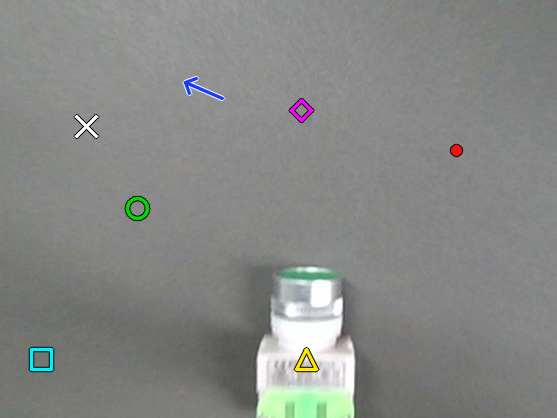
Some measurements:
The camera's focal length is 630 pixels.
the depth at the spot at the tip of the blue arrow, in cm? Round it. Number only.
25
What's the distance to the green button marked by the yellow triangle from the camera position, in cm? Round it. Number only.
23
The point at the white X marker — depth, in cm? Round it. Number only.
25
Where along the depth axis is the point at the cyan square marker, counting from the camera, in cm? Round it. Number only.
26
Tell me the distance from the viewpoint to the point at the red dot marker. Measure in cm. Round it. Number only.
25
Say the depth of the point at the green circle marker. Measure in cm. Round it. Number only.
26
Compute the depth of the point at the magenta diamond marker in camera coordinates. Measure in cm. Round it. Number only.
25
